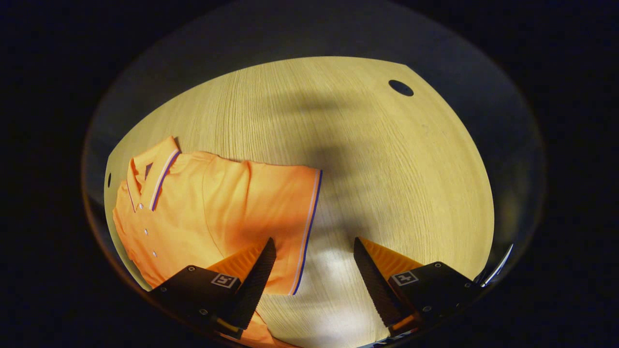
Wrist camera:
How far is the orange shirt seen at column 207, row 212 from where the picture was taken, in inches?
about 5.4 in
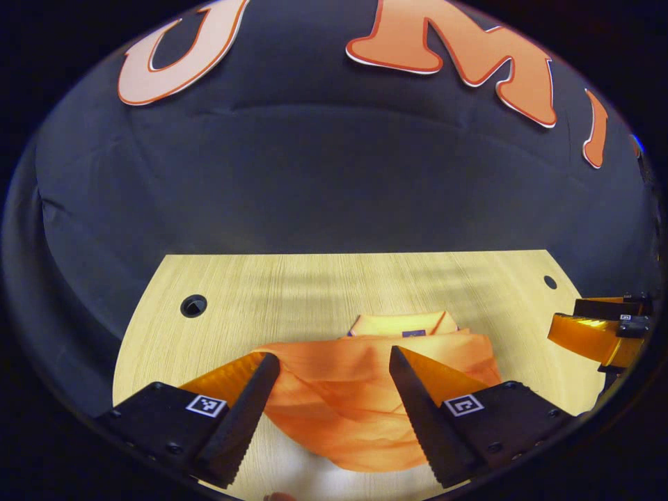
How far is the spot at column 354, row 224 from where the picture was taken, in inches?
about 15.2 in
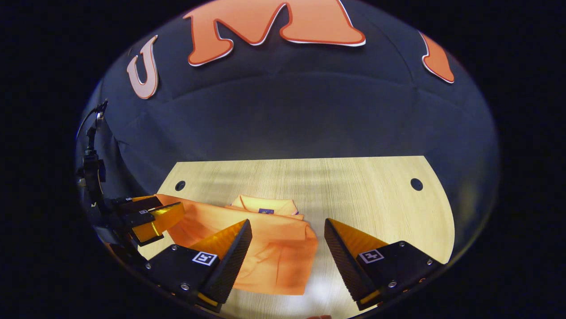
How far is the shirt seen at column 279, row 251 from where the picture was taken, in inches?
about 9.6 in
